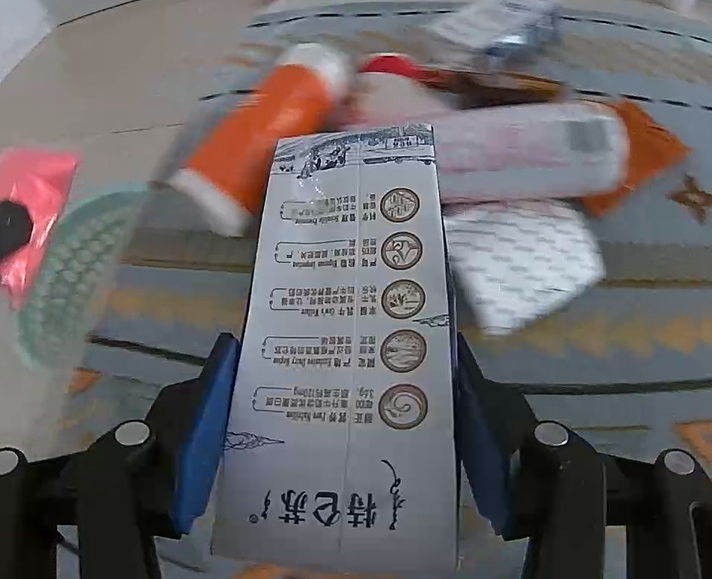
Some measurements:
Of the milk carton near column 352, row 347 and the white dotted pouch near column 523, row 265, the more remote from the camera is the white dotted pouch.
Of the surface at column 687, row 7 and the orange bottle near column 264, row 131, the camera is farther from the surface at column 687, row 7.
The camera is separated from the surface at column 63, row 309 by 54 cm.
The estimated depth of the surface at column 686, row 249 from the camera is 23 cm.
Going straight from the white dotted pouch near column 523, row 265 to the surface at column 303, row 343 covers 14 cm.
